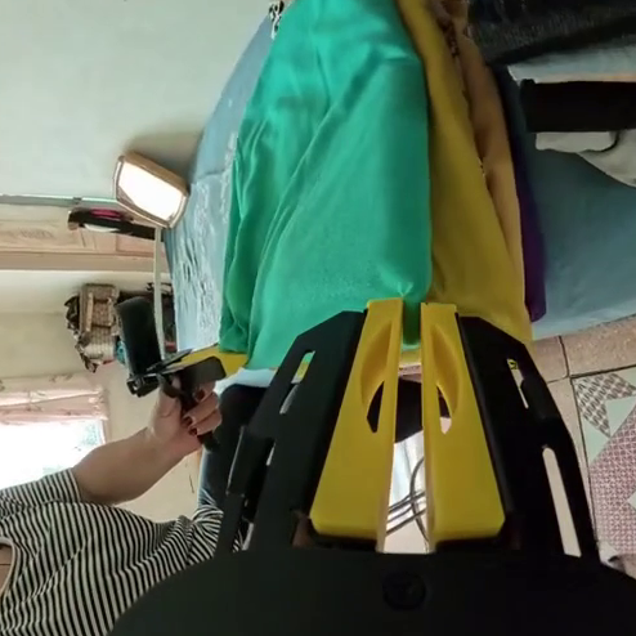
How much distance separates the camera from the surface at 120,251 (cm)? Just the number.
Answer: 270.4
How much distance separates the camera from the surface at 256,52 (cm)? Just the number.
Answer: 94.3
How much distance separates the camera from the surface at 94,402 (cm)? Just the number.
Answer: 346.7
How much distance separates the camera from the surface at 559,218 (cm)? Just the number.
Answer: 20.9
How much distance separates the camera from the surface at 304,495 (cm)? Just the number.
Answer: 6.6
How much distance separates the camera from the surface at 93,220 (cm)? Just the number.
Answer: 190.3
